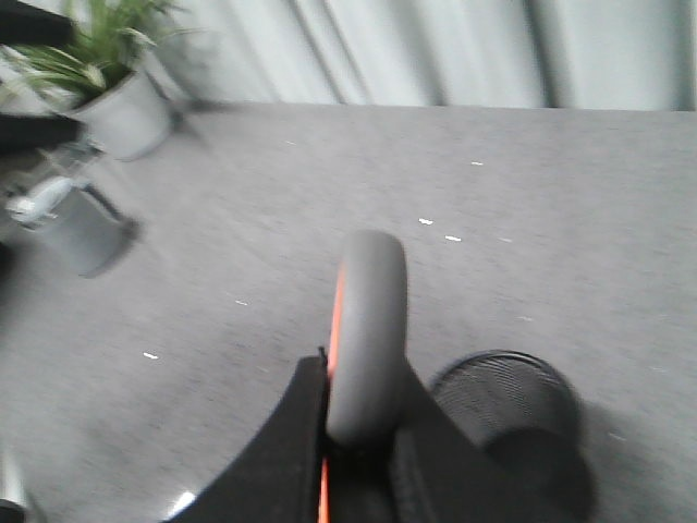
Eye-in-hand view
<question>What's the range from the camera to the point at (129, 317) in centimeters?</question>
<answer>It's roughly 68.4 centimeters from the lens.</answer>
<question>Tell me how far into the scene the point at (401, 256) sits, measured from the camera. (Unit: centimeters)</question>
<answer>Close to 8.7 centimeters.</answer>
<question>Camera distance of the point at (240, 491) in centimeters?</question>
<answer>It's roughly 6.7 centimeters from the lens.</answer>
<question>Guess how far the point at (224, 447) is from the lens. (Unit: centimeters)</question>
<answer>About 47.4 centimeters from the camera.</answer>
<question>Which is closer to the camera if you compare the point at (27, 290) and the point at (33, 147)?</question>
<answer>The closer one is the point at (33, 147).</answer>
